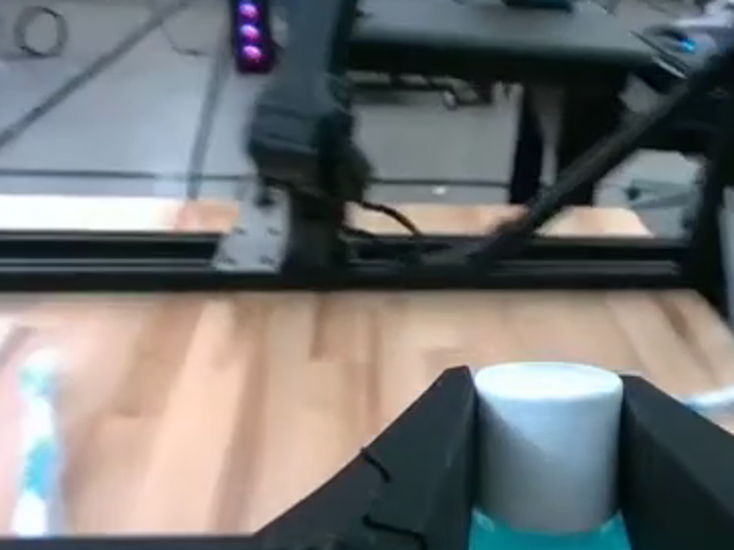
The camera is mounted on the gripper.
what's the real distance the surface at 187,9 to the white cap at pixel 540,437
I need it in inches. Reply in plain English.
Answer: Straight-line distance, the surface at 187,9 to the white cap at pixel 540,437: 225.6 in.
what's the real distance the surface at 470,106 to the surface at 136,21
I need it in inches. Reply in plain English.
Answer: Straight-line distance, the surface at 470,106 to the surface at 136,21: 103.9 in.
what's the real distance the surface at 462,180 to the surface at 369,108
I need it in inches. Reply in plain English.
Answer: Straight-line distance, the surface at 462,180 to the surface at 369,108: 39.7 in.
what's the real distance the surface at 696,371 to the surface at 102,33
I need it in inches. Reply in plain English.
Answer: Straight-line distance, the surface at 696,371 to the surface at 102,33: 191.7 in.
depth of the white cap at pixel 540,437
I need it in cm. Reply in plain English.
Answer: The camera sees the white cap at pixel 540,437 at a depth of 8.9 cm.
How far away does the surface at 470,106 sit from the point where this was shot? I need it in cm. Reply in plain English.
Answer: In this image, the depth of the surface at 470,106 is roughly 369.3 cm.
